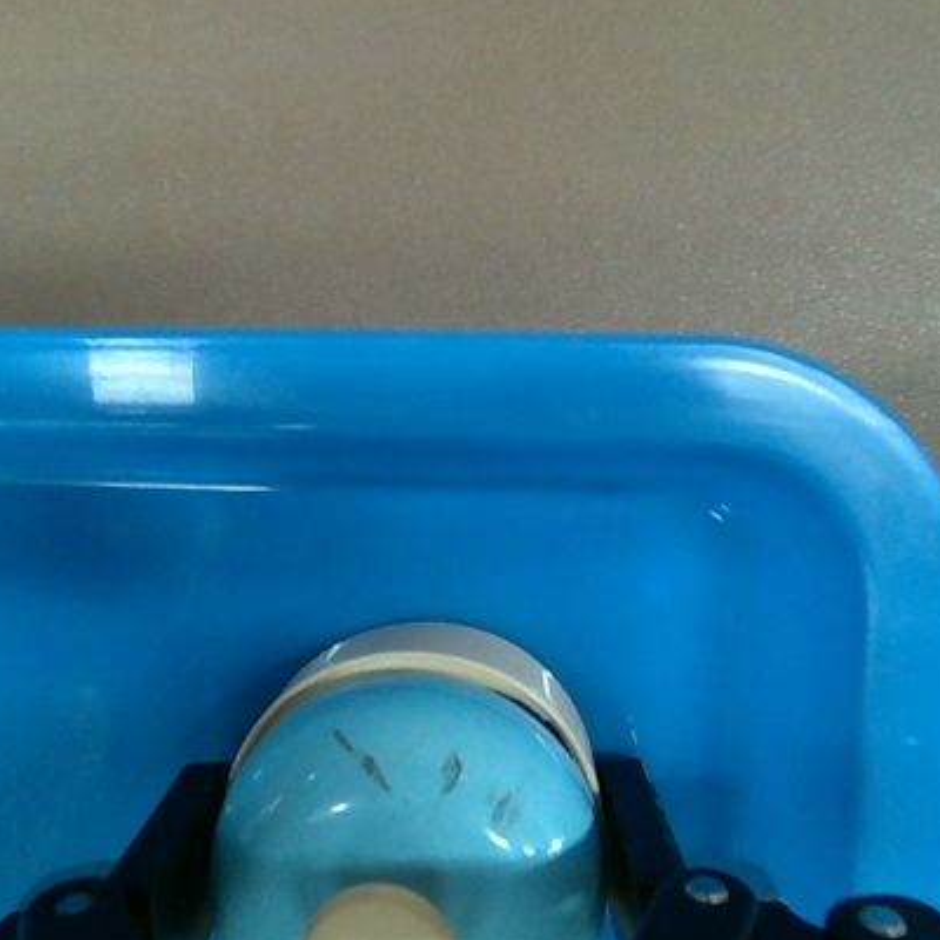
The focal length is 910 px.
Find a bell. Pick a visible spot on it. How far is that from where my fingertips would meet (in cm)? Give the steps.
Where the fingertips would meet: at (413, 797), depth: about 16.4 cm
Bell: at (417, 828), depth: about 12.0 cm
Ahead = object depth - fingertip depth = 12.0 - 16.4 = -4.4 cm
Right of the fingertips: about 0.3 cm
Down from the fingertips: about -1.2 cm
Straight-line distance = sqrt(ahead^2 + right^2 + down^2) = sqrt((-4.4)^2 + 0.3^2 + (-1.2)^2) = 4.6 cm
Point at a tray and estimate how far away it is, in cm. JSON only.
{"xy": [891, 602], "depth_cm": 11.6}
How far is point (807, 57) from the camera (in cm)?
14.2
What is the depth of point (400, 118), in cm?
14.8
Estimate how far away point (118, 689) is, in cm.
15.8
